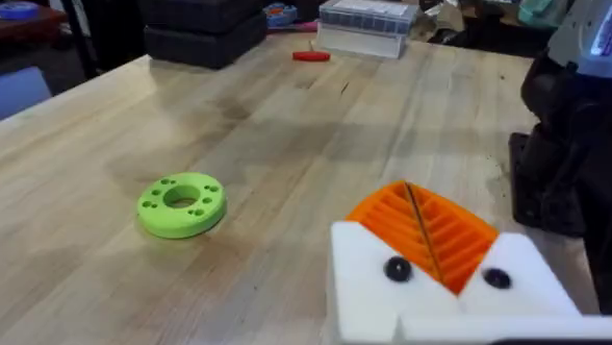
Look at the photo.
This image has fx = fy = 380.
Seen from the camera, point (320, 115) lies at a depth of 60.0 cm.
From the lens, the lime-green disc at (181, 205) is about 41.7 cm away.
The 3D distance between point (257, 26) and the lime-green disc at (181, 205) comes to 54.4 cm.
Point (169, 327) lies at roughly 30.4 cm from the camera.
